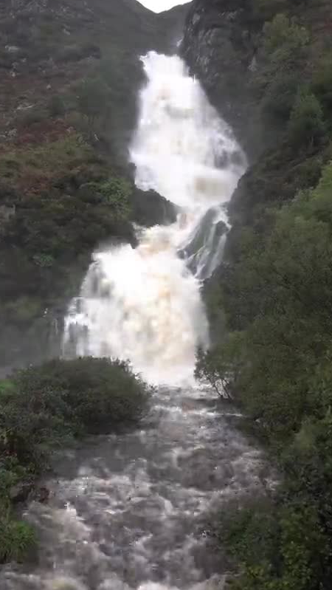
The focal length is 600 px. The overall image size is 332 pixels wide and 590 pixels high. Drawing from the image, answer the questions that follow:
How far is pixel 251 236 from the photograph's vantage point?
2059cm

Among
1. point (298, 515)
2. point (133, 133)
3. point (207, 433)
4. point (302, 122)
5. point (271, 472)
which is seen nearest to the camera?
point (298, 515)

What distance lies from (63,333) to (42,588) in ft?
63.4

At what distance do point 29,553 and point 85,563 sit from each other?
1.08 metres

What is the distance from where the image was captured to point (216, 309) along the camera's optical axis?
24.7 meters

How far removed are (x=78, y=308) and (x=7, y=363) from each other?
4.76 metres

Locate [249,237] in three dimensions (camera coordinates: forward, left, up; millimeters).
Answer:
(20426, -2812, 1922)

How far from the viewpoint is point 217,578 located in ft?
35.2

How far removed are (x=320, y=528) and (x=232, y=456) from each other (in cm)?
1010

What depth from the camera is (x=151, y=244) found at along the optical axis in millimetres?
36690

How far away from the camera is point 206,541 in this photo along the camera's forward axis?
38.4 ft

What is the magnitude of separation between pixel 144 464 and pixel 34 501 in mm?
3506

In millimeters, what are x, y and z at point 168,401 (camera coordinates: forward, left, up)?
(21463, -93, -3817)

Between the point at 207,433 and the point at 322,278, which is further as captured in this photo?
the point at 207,433

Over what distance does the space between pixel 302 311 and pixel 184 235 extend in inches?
1035

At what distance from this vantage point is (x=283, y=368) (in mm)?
12115

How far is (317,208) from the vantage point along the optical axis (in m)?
18.0

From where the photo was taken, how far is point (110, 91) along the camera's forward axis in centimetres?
5457

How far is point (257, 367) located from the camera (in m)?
13.1

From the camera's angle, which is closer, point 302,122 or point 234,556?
point 234,556

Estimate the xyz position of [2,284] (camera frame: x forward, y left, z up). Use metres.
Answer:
(31.91, 8.66, 0.54)

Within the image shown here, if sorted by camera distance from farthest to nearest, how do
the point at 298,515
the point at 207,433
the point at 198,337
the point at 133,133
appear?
the point at 133,133
the point at 198,337
the point at 207,433
the point at 298,515
